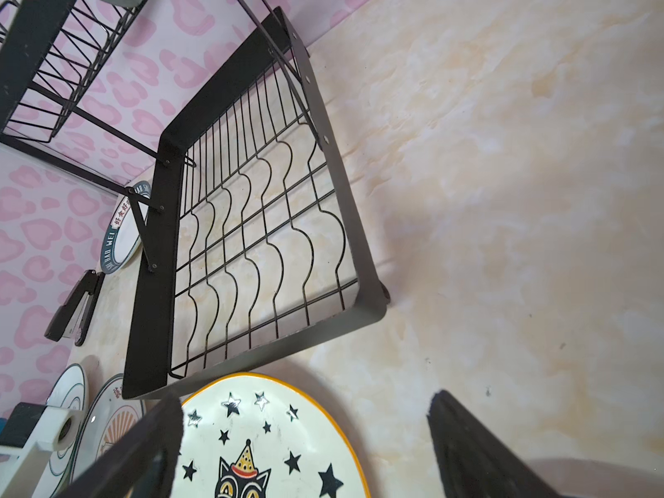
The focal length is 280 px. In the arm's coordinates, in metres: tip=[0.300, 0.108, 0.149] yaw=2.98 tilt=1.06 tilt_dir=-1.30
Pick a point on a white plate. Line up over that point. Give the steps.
White plate: pixel (262, 445)
Where the gripper would land: (420, 400)
Error right in the picture ≈ -0.134 m
Error up in the picture ≈ -0.032 m
Picture right, in the arm's axes = (cos(yaw), sin(yaw)) = (cos(2.98), sin(2.98)) = (-0.987, 0.161)
Picture up, in the arm's axes = (-sin(yaw), cos(yaw)) = (-0.161, -0.987)
Move = error right × picture right + error up × picture up = -0.134 × (-0.987, 0.161) + (-0.032) × (-0.161, -0.987) = (0.137, 0.010) m
Target = tip + move = (0.300, 0.108) + (0.137, 0.010) = (0.437, 0.118) m
Length of the move = √(0.137² + 0.010²) = 0.137 m
Lined up to begin with (within 0.02 m)? 0.137 ≥ 0.02, so no
